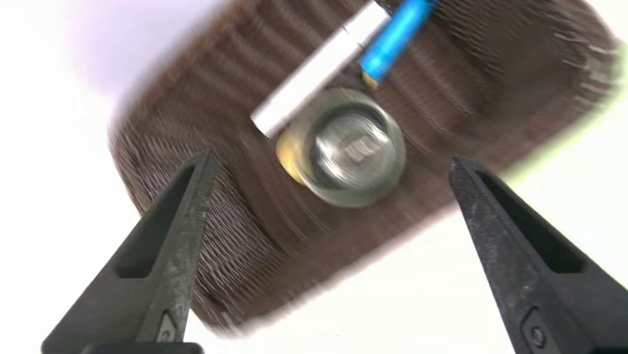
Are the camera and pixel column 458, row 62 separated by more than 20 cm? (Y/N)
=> Y.
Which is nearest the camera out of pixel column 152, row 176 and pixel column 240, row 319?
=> pixel column 240, row 319
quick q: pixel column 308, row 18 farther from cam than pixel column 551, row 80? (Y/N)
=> Y.
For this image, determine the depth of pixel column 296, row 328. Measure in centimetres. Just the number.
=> 33.6
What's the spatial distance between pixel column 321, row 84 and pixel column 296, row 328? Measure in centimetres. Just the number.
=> 22.4
